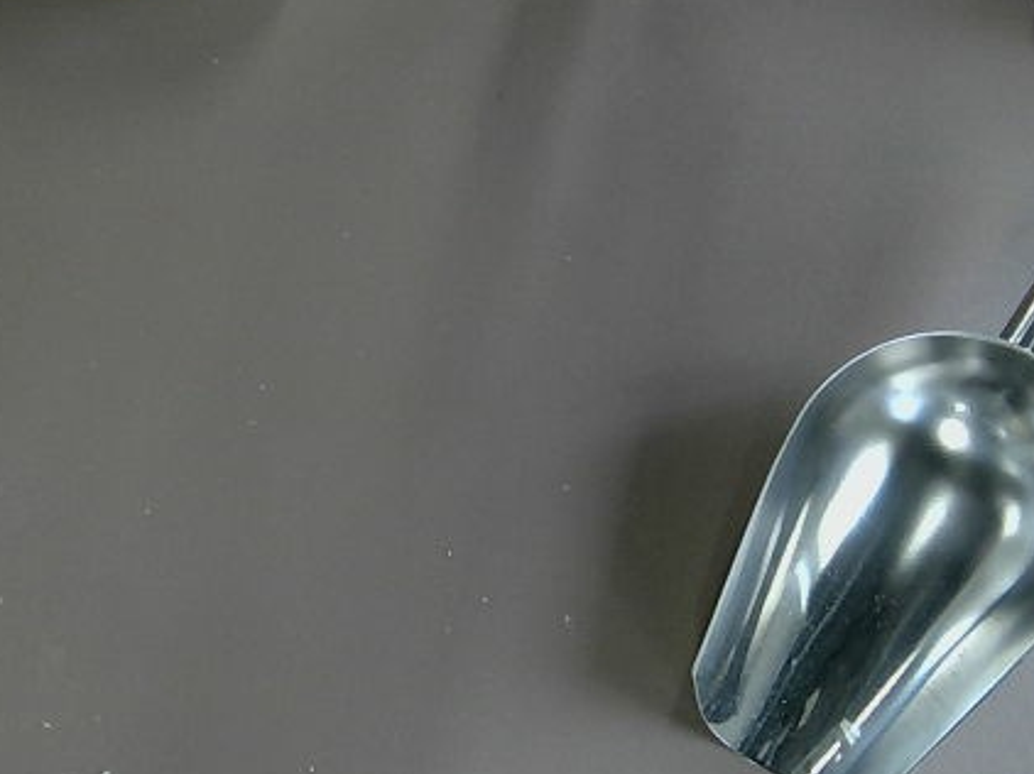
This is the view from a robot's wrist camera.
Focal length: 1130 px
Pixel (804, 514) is three centimetres above the table.
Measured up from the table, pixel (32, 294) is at zero centimetres.
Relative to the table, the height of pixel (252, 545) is zero centimetres.
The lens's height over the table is thirty-seven centimetres.
